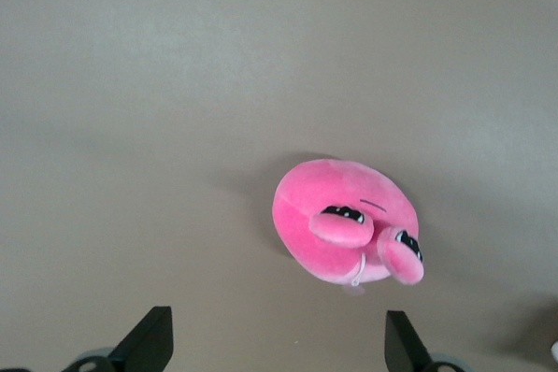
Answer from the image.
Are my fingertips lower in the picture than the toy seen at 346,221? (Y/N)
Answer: Y
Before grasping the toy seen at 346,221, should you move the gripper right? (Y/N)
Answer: Y
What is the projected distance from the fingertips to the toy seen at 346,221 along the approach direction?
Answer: 17.4 cm
